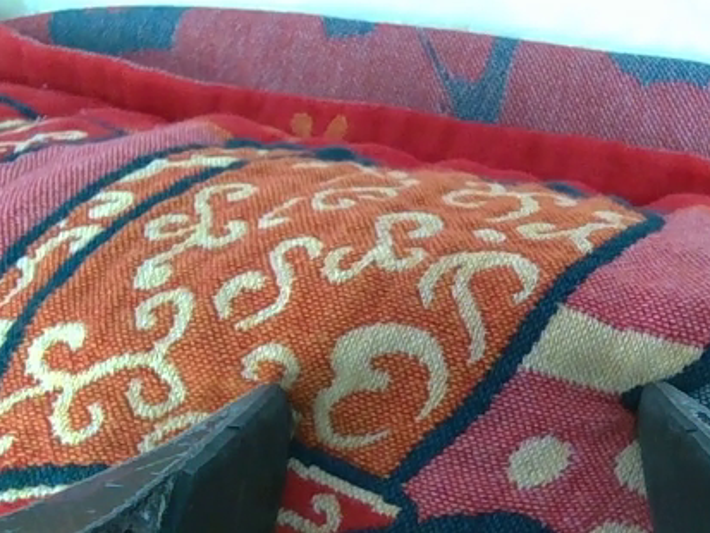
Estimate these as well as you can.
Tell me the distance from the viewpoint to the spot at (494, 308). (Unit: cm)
15.2cm.
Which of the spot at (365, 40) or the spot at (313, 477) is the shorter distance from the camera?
The spot at (313, 477).
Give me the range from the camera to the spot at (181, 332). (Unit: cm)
16.3cm.
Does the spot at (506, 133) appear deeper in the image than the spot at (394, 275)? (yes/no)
Yes.
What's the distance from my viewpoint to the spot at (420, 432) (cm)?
14.7cm.
